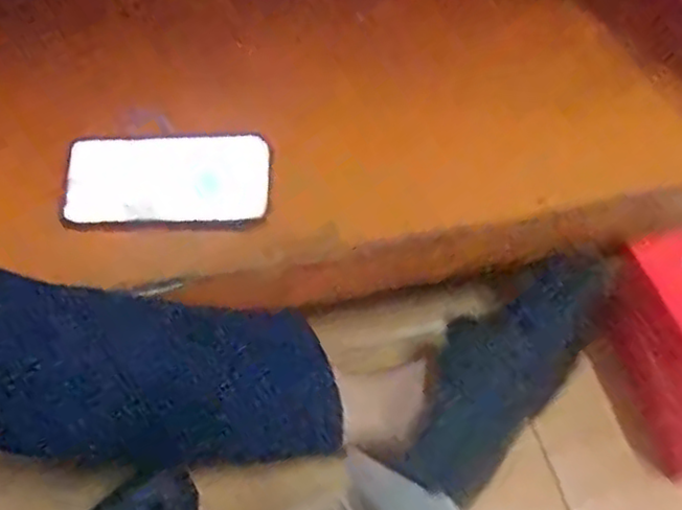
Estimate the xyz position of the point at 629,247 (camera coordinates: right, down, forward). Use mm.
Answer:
(231, -6, 587)

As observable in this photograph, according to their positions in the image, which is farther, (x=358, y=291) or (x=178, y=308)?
(x=358, y=291)

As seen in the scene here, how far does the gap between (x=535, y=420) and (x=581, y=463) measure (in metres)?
0.049

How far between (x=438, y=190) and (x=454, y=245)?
0.152 feet

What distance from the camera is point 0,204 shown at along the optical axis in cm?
66.2

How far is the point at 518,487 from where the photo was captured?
58.8cm

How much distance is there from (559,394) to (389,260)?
18.2cm

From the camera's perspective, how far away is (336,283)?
60.5cm

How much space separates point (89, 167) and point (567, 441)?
1.465 feet

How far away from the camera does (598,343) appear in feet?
1.992

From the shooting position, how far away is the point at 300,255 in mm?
576

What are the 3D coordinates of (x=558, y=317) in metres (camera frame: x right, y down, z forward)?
(0.182, 0.052, 0.612)

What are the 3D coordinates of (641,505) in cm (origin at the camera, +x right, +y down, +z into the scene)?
(24.2, 20.1, 58.7)

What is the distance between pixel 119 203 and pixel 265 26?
18.1 centimetres

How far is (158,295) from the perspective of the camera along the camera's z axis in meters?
0.550

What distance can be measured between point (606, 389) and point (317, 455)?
0.246 meters

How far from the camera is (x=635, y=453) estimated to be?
59.9 cm

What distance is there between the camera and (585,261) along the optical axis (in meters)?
0.599

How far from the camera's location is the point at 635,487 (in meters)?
0.592

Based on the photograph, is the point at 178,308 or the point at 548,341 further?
the point at 548,341
